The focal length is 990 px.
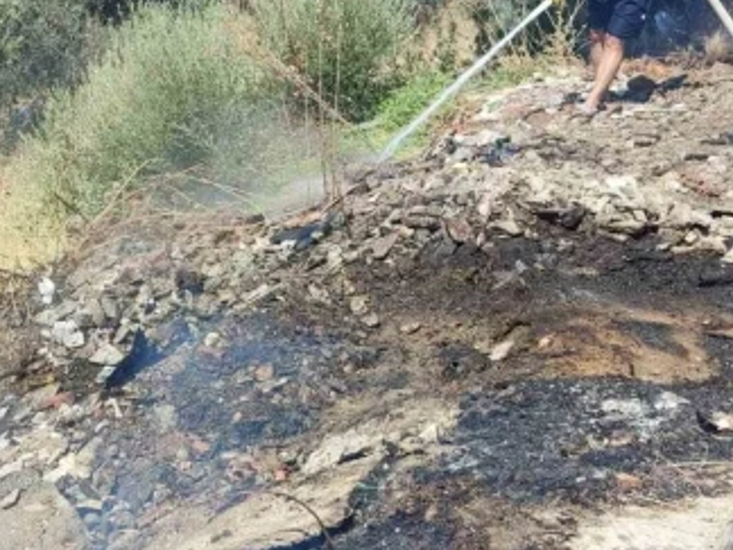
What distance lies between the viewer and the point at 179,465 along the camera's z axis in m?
3.81

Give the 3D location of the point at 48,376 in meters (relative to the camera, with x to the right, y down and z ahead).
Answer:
(-1.52, 0.49, 4.60)

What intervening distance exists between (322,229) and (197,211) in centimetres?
105

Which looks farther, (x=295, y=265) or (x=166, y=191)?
(x=166, y=191)

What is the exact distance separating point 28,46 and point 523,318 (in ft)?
25.1

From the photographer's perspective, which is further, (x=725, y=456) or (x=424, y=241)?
(x=424, y=241)

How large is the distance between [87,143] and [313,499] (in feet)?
15.3

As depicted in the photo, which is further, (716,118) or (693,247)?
(716,118)

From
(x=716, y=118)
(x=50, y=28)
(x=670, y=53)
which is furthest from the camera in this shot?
(x=50, y=28)

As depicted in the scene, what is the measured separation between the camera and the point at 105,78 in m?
7.69

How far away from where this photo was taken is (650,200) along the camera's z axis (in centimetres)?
506

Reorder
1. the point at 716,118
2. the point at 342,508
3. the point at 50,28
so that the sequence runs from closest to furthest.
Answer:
the point at 342,508 < the point at 716,118 < the point at 50,28

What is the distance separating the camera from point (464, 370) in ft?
13.2

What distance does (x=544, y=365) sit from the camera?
3.95 metres

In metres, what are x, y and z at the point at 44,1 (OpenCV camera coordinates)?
(-3.50, -2.96, 10.56)

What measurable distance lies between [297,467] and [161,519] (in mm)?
529

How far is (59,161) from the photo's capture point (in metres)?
7.15

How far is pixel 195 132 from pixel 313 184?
3.72ft

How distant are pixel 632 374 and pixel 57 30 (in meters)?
8.27

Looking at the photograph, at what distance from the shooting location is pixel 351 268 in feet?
16.2

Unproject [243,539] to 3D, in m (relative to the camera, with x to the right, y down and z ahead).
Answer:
(-0.39, 0.84, 3.09)

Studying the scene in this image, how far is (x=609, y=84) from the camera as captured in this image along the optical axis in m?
6.82

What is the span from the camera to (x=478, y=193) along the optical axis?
5096 millimetres
